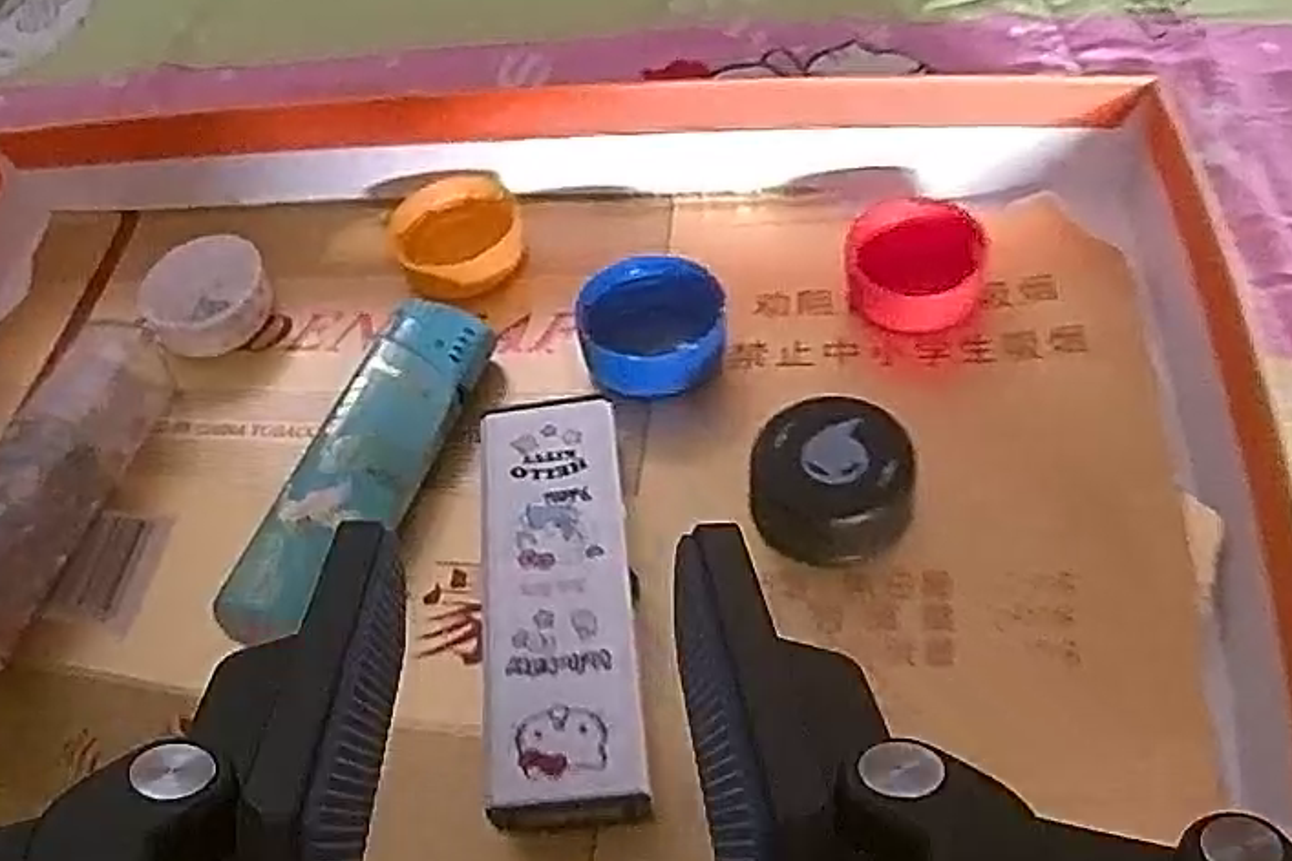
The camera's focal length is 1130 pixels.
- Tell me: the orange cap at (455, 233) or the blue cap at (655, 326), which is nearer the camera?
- The blue cap
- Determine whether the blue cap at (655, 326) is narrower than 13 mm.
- No
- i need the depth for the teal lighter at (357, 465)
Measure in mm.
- About 204 mm
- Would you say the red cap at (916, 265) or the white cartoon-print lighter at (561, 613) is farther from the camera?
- The red cap
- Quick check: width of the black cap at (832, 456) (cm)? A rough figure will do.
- About 3 cm
